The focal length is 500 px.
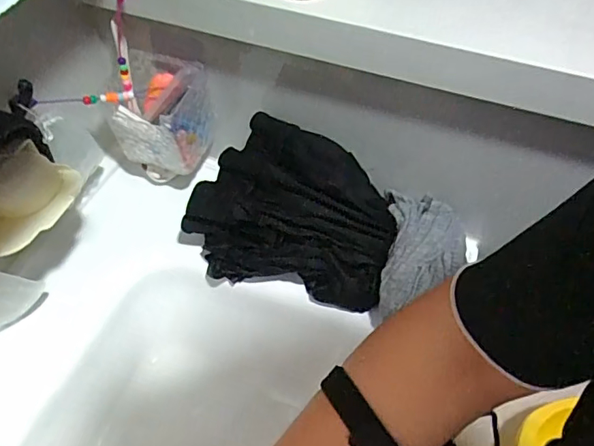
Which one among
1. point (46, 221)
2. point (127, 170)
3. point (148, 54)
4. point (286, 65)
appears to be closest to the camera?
point (46, 221)

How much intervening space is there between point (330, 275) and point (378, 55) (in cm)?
22.6

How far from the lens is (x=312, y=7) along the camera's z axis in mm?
446

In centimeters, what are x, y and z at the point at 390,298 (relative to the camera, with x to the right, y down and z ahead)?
(9.2, 7.4, 49.3)

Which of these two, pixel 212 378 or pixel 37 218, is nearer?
pixel 37 218

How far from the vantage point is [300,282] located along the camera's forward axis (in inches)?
21.85

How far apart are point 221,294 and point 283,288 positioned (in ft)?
0.253

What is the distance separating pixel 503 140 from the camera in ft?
1.561

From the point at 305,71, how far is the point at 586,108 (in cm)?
24.9

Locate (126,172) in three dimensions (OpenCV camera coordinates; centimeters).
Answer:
(-22.4, -6.7, 64.8)

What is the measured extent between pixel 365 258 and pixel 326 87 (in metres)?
0.180

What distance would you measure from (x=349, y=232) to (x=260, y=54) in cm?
20.1

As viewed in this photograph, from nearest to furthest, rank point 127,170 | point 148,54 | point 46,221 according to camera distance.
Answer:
1. point 46,221
2. point 148,54
3. point 127,170

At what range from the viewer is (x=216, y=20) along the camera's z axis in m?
0.477

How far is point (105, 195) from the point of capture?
0.653 meters

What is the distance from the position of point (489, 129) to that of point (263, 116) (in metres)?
0.232

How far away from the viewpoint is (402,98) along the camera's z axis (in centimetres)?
47.9

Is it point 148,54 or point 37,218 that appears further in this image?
point 148,54

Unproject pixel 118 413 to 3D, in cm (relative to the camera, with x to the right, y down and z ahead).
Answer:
(-20.5, 21.9, 57.3)

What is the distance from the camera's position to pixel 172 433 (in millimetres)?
574

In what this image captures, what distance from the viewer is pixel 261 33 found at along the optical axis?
470 mm

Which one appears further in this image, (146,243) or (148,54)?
(146,243)

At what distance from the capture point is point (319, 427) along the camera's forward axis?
345 millimetres
